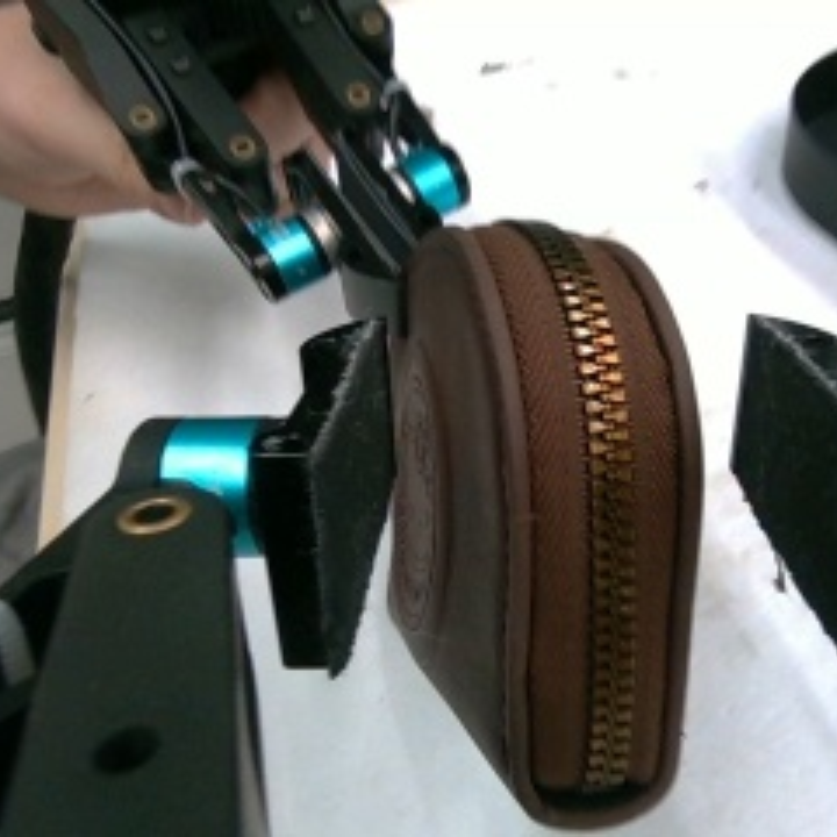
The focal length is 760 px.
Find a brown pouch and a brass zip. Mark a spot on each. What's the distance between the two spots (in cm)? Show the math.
Brown pouch: at (545, 392), depth ≈ 9.3 cm
Brass zip: at (580, 291), depth ≈ 10.1 cm
Gap in the image plane ≈ 1.5 cm
Depth gap = 10.1 - 9.3 = 0.8 cm
Distance = √(gap in the image plane² + depth gap²) = √(1.5² + 0.8²) = 1.7 cm
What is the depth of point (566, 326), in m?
0.098
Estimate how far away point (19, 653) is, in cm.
6.8
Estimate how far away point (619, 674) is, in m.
0.097
